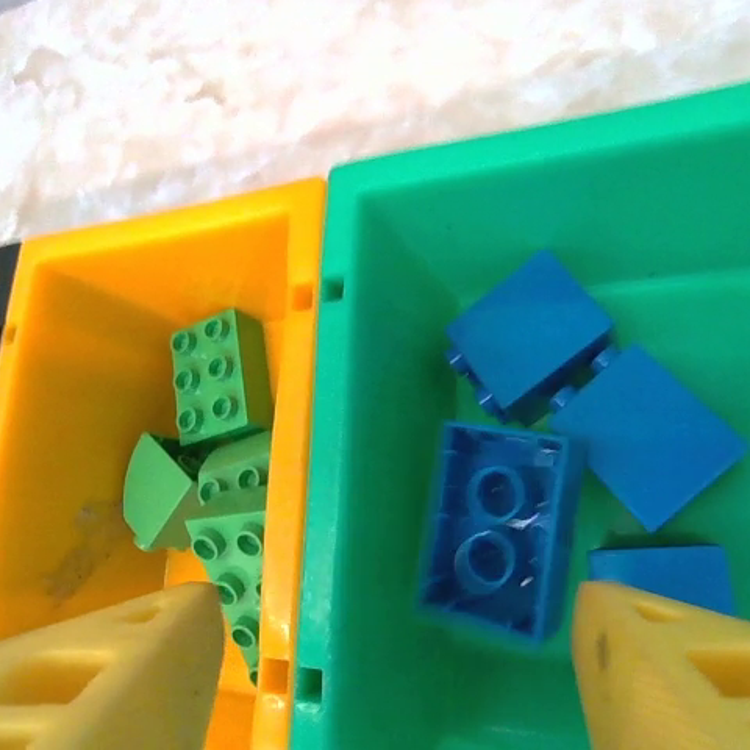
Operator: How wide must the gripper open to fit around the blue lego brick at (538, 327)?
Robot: approximately 42 mm
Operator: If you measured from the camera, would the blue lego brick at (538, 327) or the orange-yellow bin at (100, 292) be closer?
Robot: the blue lego brick
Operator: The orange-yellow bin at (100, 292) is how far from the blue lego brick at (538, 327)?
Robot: approximately 153 mm
